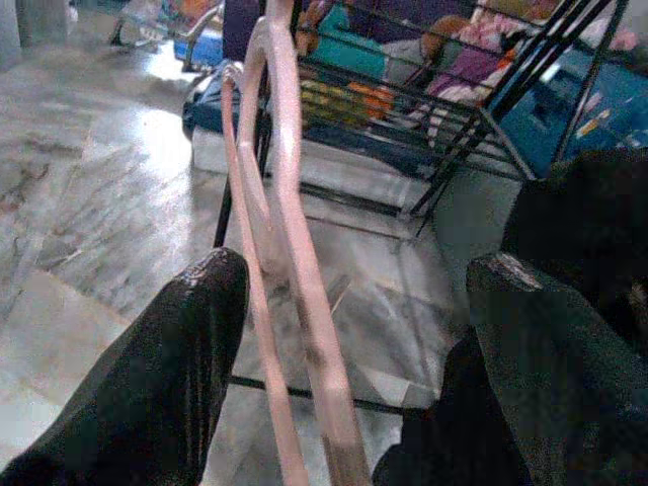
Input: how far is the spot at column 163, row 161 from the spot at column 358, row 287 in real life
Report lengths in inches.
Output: 31 inches.
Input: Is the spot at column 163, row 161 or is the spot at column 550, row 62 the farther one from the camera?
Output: The spot at column 163, row 161.
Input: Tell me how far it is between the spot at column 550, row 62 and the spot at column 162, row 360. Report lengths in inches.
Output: 40 inches.
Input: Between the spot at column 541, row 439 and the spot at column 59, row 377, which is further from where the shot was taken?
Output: The spot at column 59, row 377.
